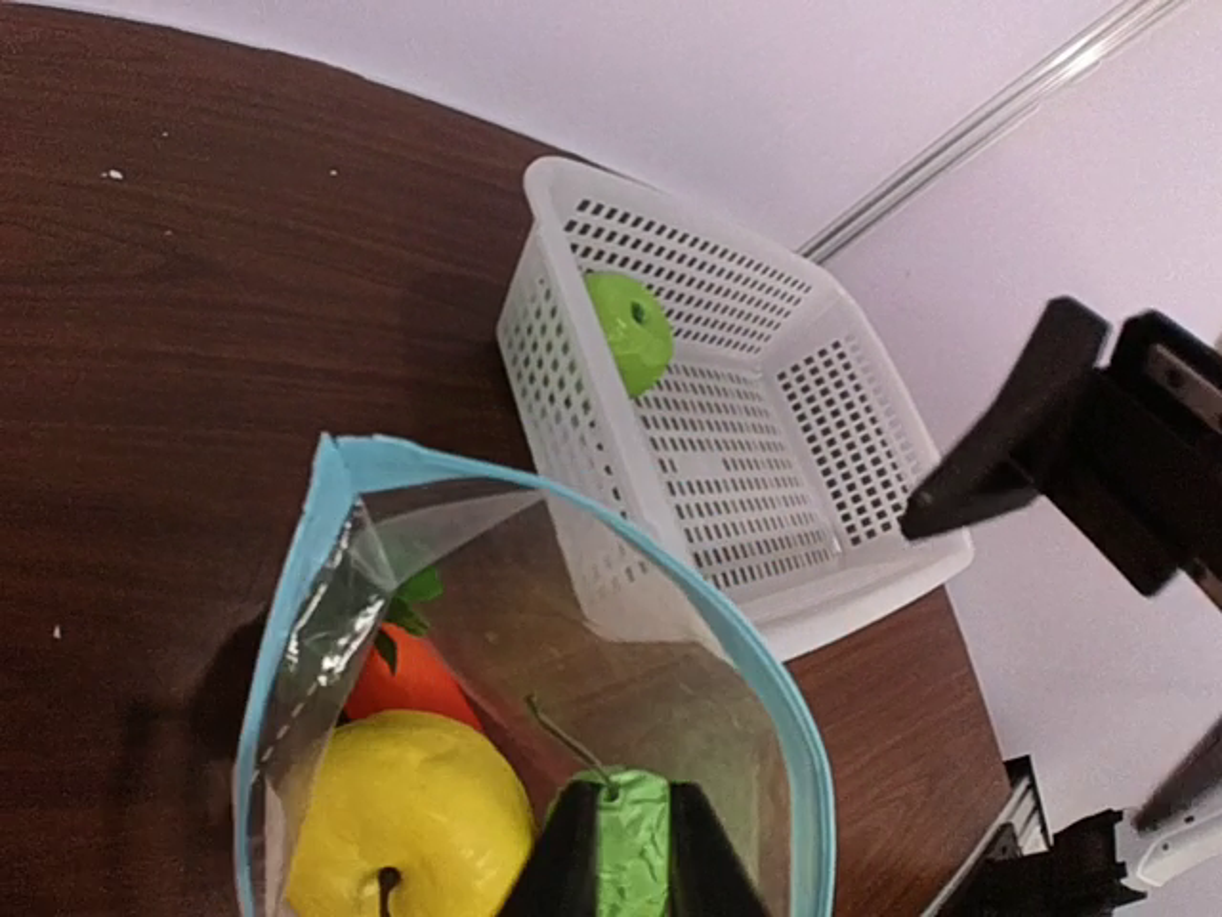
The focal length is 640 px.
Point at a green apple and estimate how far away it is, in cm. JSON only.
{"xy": [631, 314], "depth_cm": 33.6}
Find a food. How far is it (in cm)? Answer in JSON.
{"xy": [417, 830], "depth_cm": 13.5}
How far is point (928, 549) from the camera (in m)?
0.427
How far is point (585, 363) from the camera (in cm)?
23.8
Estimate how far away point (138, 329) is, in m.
0.222
